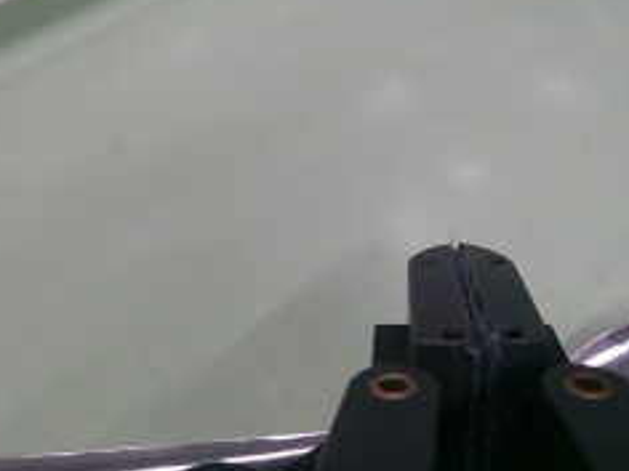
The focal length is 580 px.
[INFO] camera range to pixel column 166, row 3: 7.4 inches.
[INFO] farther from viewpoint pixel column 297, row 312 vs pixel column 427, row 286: Pixel column 297, row 312.
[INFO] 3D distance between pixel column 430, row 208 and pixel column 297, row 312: 1.7 inches.
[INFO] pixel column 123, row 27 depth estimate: 7.1 inches.
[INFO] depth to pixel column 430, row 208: 5.7 inches.
